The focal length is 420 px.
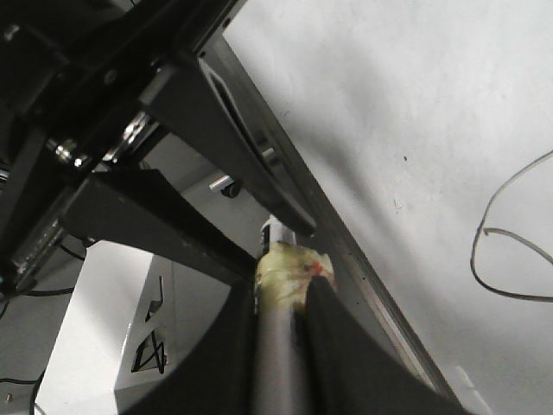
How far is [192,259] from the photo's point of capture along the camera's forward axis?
0.511ft

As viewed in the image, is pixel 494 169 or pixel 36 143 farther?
pixel 494 169

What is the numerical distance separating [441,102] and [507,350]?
0.123m

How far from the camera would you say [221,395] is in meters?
0.066

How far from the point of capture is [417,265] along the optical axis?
0.792 feet

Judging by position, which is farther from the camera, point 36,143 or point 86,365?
point 86,365

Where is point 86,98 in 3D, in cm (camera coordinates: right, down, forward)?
(-6.5, -3.4, 14.3)

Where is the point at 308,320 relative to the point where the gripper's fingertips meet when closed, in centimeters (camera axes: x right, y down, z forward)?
(0.6, -0.4, -2.0)

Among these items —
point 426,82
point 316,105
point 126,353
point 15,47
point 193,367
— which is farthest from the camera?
point 126,353

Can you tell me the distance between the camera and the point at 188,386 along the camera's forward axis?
0.068m

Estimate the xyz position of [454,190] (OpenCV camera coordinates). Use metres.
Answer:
(0.088, -0.004, 0.215)

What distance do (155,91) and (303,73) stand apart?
0.643ft

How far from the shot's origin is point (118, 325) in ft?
1.624

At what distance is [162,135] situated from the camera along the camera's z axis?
161 millimetres

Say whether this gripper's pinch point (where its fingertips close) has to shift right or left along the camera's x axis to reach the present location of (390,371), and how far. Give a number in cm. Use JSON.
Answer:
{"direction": "right", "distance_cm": 1.8}

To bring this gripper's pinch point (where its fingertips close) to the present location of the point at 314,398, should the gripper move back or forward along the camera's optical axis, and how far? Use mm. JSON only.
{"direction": "back", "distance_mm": 40}

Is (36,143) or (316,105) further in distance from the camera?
(316,105)

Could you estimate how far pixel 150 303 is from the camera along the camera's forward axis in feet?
1.688

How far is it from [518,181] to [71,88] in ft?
0.591

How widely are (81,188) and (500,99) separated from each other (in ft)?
0.581

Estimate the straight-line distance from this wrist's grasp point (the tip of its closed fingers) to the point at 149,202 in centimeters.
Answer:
6.9

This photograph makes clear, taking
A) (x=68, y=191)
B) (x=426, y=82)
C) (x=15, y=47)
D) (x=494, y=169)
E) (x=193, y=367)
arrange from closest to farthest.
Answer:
(x=193, y=367), (x=15, y=47), (x=68, y=191), (x=494, y=169), (x=426, y=82)

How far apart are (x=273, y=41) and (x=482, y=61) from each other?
0.195m

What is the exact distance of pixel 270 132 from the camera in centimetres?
36.2

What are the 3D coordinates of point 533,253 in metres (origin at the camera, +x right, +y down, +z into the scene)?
(0.109, 0.024, 0.184)

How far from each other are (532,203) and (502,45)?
70 mm

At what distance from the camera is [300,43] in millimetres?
317
